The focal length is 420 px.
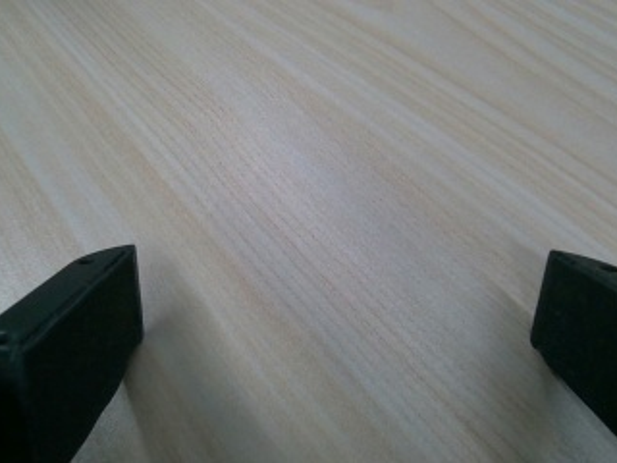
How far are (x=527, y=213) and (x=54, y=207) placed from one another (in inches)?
5.08

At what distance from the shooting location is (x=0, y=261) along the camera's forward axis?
10.5cm

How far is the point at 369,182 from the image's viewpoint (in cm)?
11.8

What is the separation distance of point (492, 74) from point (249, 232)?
9.6 centimetres

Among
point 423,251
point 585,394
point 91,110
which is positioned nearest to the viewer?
point 585,394

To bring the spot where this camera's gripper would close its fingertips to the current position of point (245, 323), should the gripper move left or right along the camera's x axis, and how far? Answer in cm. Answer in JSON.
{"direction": "left", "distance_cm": 2.0}

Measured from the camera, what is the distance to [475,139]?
0.413 ft

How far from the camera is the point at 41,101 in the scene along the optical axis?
13.1cm

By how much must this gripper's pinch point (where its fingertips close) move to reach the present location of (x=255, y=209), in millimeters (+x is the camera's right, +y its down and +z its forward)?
(-19, -12, 1)

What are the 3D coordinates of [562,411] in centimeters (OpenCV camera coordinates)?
(5.5, 3.9, 9.2)

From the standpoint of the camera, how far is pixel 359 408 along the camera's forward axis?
0.300 ft

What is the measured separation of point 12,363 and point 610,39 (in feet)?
0.621

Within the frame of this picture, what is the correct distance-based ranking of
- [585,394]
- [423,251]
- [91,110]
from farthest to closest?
[91,110], [423,251], [585,394]

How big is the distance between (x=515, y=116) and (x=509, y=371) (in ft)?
0.254

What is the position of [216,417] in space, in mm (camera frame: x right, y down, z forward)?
(-20, 40, 90)

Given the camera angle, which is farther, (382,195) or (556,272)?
(382,195)

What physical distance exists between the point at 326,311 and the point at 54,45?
0.132 metres

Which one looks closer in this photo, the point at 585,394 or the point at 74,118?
the point at 585,394

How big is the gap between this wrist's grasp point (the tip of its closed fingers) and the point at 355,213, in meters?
0.014

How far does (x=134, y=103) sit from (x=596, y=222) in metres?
0.138

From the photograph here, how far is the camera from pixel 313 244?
4.30 inches

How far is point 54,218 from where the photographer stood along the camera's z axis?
111 mm

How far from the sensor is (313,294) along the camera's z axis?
0.103 m

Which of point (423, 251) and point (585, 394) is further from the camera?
point (423, 251)

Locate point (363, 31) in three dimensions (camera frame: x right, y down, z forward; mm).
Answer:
(19, -70, 147)

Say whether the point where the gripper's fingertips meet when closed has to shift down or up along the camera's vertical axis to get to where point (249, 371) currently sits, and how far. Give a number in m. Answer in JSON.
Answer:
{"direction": "down", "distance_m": 0.025}

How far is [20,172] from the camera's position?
11.8cm
